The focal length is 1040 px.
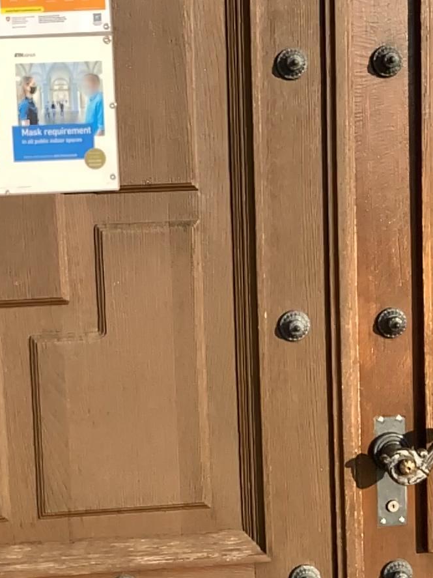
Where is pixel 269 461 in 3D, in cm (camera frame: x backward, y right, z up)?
(-214, 11, -35)

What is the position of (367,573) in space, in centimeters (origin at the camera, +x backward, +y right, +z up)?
(-219, 31, -58)

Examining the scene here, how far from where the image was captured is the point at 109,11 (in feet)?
6.47

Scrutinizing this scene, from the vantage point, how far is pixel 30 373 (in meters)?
2.07

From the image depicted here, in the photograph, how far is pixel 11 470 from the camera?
2.09m

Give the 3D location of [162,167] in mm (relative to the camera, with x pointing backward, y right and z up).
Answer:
(-2028, -105, 236)

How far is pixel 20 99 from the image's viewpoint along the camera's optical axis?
1980mm

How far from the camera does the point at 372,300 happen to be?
2.11m

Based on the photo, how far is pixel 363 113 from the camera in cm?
206

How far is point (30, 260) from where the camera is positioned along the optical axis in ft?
6.66

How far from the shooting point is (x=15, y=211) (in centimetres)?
201

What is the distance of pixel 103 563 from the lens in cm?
212

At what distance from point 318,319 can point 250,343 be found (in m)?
0.14
